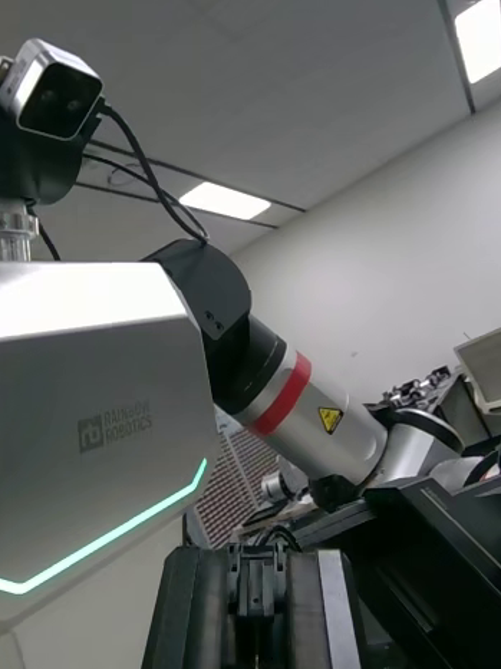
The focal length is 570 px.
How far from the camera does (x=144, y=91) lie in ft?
9.072

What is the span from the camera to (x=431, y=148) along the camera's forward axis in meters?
5.044

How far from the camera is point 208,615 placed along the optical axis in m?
0.093

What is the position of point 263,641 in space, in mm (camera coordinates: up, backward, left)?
(-48, -92, -2)

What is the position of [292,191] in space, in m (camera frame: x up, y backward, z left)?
(1.269, -4.917, -0.369)

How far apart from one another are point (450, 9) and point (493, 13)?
0.441 metres

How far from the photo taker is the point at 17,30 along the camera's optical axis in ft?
6.837

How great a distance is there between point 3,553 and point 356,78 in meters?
3.718

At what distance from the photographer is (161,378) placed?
338mm

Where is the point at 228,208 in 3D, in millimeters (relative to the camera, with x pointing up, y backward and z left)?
(1068, -4728, 182)

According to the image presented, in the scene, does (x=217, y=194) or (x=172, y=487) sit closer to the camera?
(x=172, y=487)

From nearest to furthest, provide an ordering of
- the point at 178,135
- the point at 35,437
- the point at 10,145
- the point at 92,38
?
the point at 35,437
the point at 10,145
the point at 92,38
the point at 178,135

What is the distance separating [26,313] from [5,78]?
0.136 meters

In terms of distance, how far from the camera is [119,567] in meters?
0.324

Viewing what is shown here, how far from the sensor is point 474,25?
337.0 centimetres

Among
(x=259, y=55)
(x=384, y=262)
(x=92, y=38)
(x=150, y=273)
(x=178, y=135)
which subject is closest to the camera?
(x=150, y=273)

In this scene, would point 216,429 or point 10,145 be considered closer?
point 10,145

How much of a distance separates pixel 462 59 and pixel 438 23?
665mm

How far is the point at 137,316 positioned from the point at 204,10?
248.7cm

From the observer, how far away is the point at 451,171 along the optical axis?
4.971m

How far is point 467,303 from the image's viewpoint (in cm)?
498.7

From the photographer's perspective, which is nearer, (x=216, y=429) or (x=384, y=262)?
(x=216, y=429)

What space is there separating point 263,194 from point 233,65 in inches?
74.29
